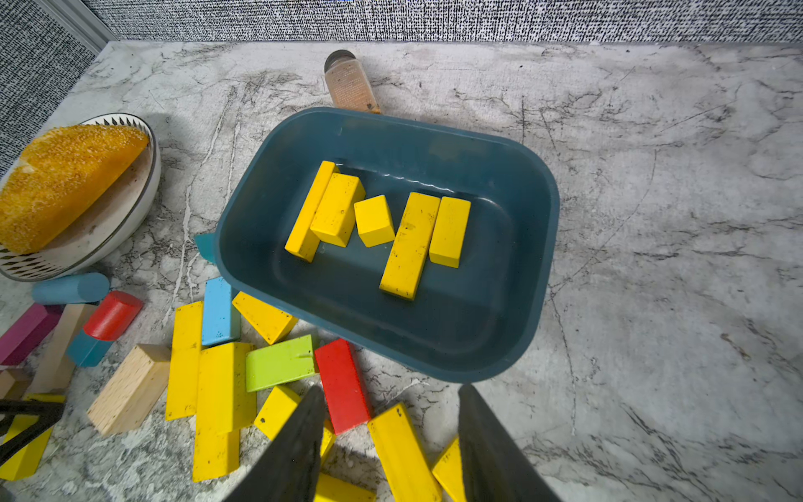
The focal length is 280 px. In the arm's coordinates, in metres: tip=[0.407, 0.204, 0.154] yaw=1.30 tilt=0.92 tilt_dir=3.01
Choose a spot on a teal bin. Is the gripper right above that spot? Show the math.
Teal bin: pixel (458, 333)
Where the gripper would land: (423, 394)
Error right in the picture ~ 0.030 m
Error up in the picture ~ 0.042 m
Picture right, in the arm's axes = (cos(yaw), sin(yaw)) = (cos(1.30), sin(1.30)) = (0.267, 0.964)
Picture up, in the arm's axes = (-sin(yaw), cos(yaw)) = (-0.964, 0.267)
Move = error right * picture right + error up * picture up = 0.030 * (0.267, 0.964) + 0.042 * (-0.964, 0.267) = (-0.032, 0.040) m
Goal = tip + move = (0.407, 0.204) + (-0.032, 0.040) = (0.375, 0.244) m
Length of the move = sqrt((-0.032)**2 + 0.040**2) = 0.051 m
Lined up (within 0.02 m)? 0.051 >= 0.02, so no
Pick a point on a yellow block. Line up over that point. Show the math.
Yellow block: pixel (411, 244)
Where the gripper would land: (423, 394)
Error right in the picture ~ -0.005 m
Error up in the picture ~ 0.110 m
Picture right, in the arm's axes = (cos(yaw), sin(yaw)) = (cos(1.30), sin(1.30)) = (0.267, 0.964)
Picture up, in the arm's axes = (-sin(yaw), cos(yaw)) = (-0.964, 0.267)
Move = error right * picture right + error up * picture up = -0.005 * (0.267, 0.964) + 0.110 * (-0.964, 0.267) = (-0.107, 0.025) m
Goal = tip + move = (0.407, 0.204) + (-0.107, 0.025) = (0.300, 0.229) m
Length of the move = sqrt((-0.107)**2 + 0.025**2) = 0.110 m
Lined up already (within 0.02 m)? 0.110 >= 0.02, so no
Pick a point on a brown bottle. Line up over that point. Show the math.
Brown bottle: pixel (347, 80)
Where the gripper would land: (423, 394)
Error right in the picture ~ -0.065 m
Error up in the picture ~ 0.277 m
Picture right, in the arm's axes = (cos(yaw), sin(yaw)) = (cos(1.30), sin(1.30)) = (0.267, 0.964)
Picture up, in the arm's axes = (-sin(yaw), cos(yaw)) = (-0.964, 0.267)
Move = error right * picture right + error up * picture up = -0.065 * (0.267, 0.964) + 0.277 * (-0.964, 0.267) = (-0.284, 0.011) m
Goal = tip + move = (0.407, 0.204) + (-0.284, 0.011) = (0.123, 0.215) m
Length of the move = sqrt((-0.284)**2 + 0.011**2) = 0.284 m
Lined up already (within 0.02 m)? 0.284 >= 0.02, so no
